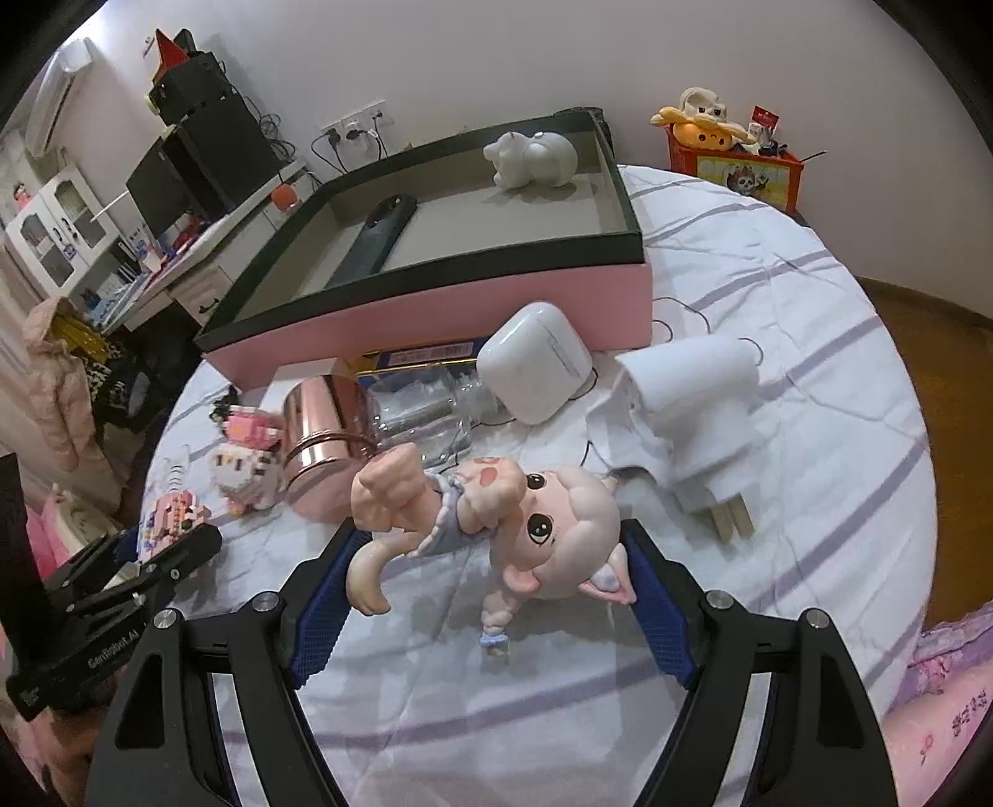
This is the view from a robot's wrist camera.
Q1. Which side edge, left or right, could the white plug adapter reach only after the longer sideways trip?
a. left
b. right
A1. a

Q2. Sorting the image centre and the white plug adapter by x ascending, which comes first, the object or the centre?
a. the object
b. the centre
A2. b

Q3. With depth measured from the camera, does `depth(the white plug adapter) < depth(the white figurine)` hold?
a. no
b. yes
A3. b

